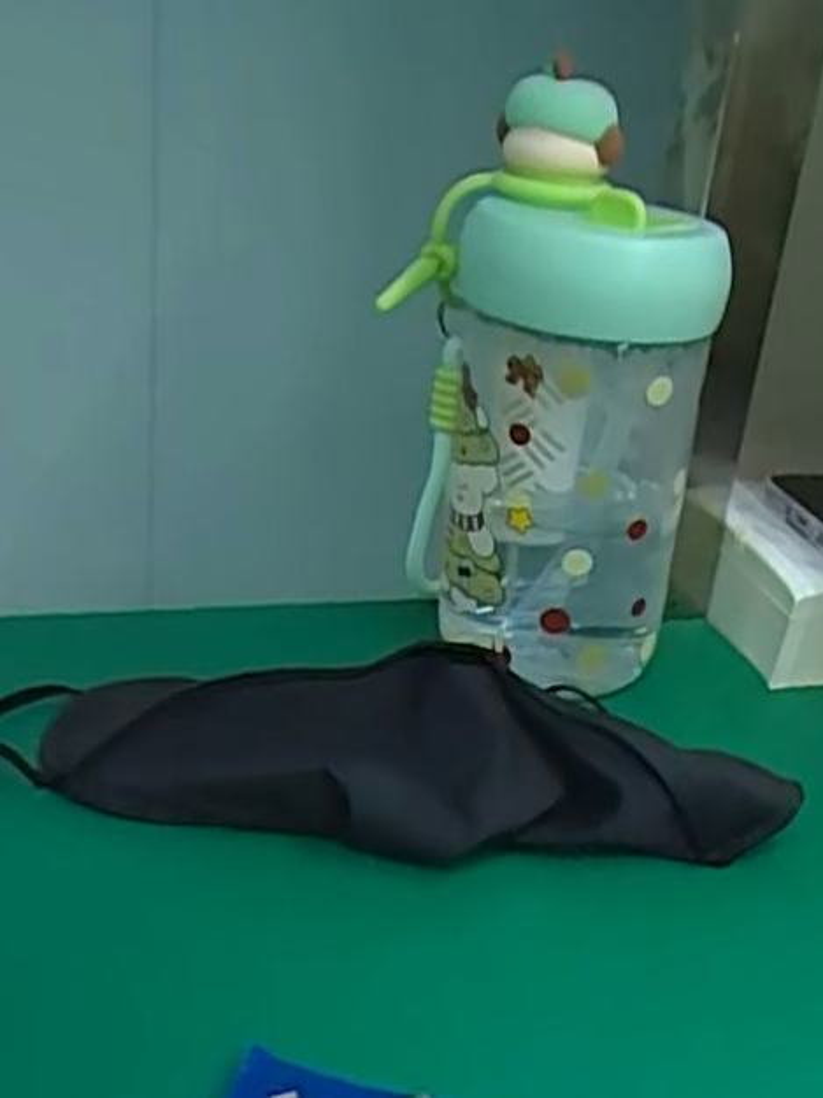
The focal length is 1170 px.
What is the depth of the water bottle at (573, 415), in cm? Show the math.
Edges: (593, 79), (477, 644)
Real size ≈ 19.4 cm
Apparent size = √((593 - 477)² + (644 - 79)²) = 577 px
Depth = focal length · real size / apparent size = 1170 · 19.4 / 577 = 39.3 cm
